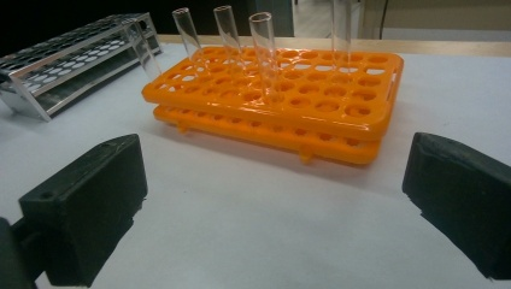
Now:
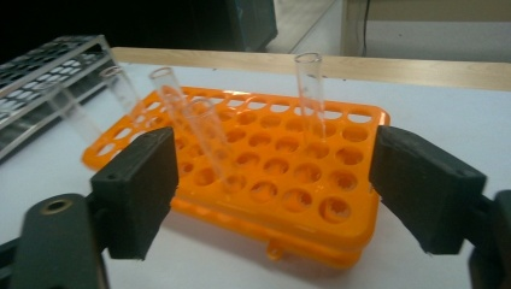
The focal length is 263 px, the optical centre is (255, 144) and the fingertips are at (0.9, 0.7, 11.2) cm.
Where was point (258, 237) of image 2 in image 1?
[290, 148]
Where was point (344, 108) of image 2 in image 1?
[366, 56]
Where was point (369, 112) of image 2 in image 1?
[387, 58]
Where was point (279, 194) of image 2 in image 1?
[311, 104]
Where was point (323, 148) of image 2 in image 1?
[348, 78]
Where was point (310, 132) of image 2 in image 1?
[336, 68]
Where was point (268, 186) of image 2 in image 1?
[302, 100]
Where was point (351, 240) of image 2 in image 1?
[371, 127]
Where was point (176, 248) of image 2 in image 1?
[218, 163]
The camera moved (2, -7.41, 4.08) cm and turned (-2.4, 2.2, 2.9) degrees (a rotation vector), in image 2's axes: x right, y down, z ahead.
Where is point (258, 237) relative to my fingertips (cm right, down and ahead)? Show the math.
In image 1: (290, 148)
Lens distortion: small
Corrected for the turn = (290, 148) rotated by (2.4, -2.2, -2.9) degrees = (280, 135)
Shift in y = 135 - 237 = -102 px
Pixels from centre = 135 - 144 = -9 px
Depth = (focal length * move down - pixels from centre * move ahead) / shift = (263 * (-7.41) - (-9) * 4.08) / (-102) = (-1948.83 - (-36.72)) / (-102) = -1912.11 / (-102) = 18.7 cm
Right of the camera = (x - centre x) * depth / focal length = (258 - 255) * 18.7 / 263 = 0.2 cm
Down from the camera = (y - centre y) * depth / focal length = (237 - 144) * 18.7 / 263 = 6.6 cm
Offset = (right, down, depth) - fingertips = (0.2, 6.6, 18.7) - (0.9, 0.7, 11.2) = (-0.7, 5.9, 7.5) cm
Between the fingers? no
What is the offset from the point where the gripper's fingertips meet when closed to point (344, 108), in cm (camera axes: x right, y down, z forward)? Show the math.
In image 1: (366, 56)
Lens distortion: small
Corrected for the turn = (366, 56) rotated by (2.4, -2.2, -2.9) degrees = (351, 40)
Shift in y = 40 - 108 = -68 px
Pixels from centre = 40 - 144 = -104 px
Depth = (focal length * move down - pixels from centre * move ahead) / shift = (263 * (-7.41) - (-104) * 4.08) / (-68) = (-1948.83 - (-424.32)) / (-68) = -1524.51 / (-68) = 22.4 cm
Right of the camera = (x - centre x) * depth / focal length = (344 - 255) * 22.4 / 263 = 7.6 cm
Down from the camera = (y - centre y) * depth / focal length = (108 - 144) * 22.4 / 263 = -3.1 cm
Offset = (right, down, depth) - fingertips = (7.6, -3.1, 22.4) - (0.9, 0.7, 11.2) = (6.7, -3.8, 11.2) cm
Between the fingers? no
